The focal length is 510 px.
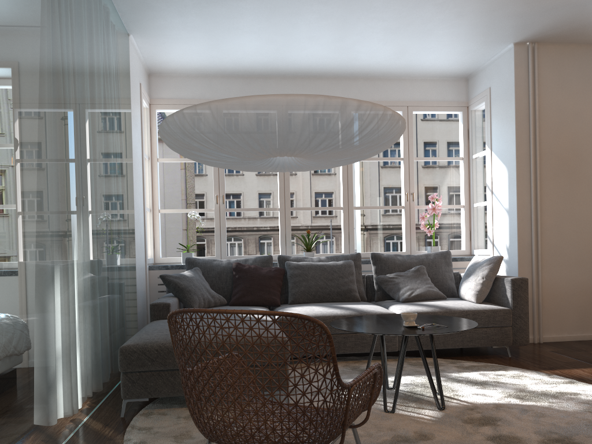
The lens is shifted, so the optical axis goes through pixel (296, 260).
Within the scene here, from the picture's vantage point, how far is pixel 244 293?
4.54 metres

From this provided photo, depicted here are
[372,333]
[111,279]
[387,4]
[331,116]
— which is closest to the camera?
[331,116]

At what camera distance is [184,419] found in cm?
279

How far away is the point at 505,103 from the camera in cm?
491

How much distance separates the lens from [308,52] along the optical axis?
4825 millimetres

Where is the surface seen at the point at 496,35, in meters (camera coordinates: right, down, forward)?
(1.78, -2.00, 4.55)

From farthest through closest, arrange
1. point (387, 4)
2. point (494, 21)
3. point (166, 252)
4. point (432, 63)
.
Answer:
point (166, 252) > point (432, 63) > point (494, 21) > point (387, 4)

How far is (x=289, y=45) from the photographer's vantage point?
4.67 m

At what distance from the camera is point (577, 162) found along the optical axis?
4.83 m

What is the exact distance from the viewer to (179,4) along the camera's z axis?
385cm

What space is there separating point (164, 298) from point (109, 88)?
1637mm

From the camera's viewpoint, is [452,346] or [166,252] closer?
[452,346]

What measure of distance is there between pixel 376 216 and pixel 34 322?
5418cm

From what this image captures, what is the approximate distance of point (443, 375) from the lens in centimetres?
359

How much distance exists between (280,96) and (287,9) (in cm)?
197

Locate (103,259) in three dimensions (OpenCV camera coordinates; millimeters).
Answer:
(-1249, -8, 3322)

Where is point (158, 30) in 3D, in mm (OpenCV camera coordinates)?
(-1153, -1924, 4275)

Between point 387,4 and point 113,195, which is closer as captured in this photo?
point 113,195

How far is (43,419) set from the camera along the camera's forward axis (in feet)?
7.33

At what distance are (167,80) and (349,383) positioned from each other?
4490 millimetres

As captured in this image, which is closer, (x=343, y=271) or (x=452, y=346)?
(x=452, y=346)

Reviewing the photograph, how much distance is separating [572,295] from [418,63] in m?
2.73

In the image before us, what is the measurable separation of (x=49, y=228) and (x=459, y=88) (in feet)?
15.7
